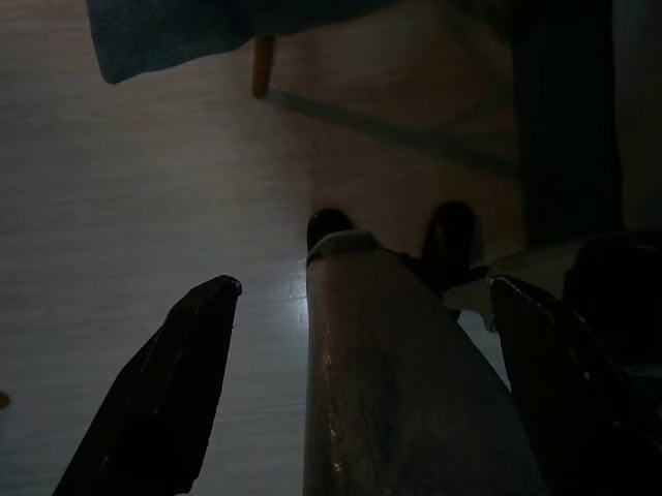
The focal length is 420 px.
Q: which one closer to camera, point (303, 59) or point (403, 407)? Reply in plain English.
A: The nearer to the camera, of point (303, 59) and point (403, 407), is point (403, 407).
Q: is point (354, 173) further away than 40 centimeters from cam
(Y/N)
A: Y
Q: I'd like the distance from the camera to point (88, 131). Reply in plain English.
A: The camera is separated from point (88, 131) by 63.8 centimeters.
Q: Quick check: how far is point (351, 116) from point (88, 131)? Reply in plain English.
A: The estimated distance from point (88, 131) to point (351, 116) is 39.7 centimeters.
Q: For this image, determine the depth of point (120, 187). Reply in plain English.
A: Looking through the camera, point (120, 187) is about 65.1 centimeters away.
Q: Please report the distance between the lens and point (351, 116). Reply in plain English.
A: Point (351, 116) is at a depth of 61.6 centimeters.
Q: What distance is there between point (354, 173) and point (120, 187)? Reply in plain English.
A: Straight-line distance, point (354, 173) to point (120, 187): 36.1 centimeters.
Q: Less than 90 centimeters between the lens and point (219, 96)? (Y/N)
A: Y
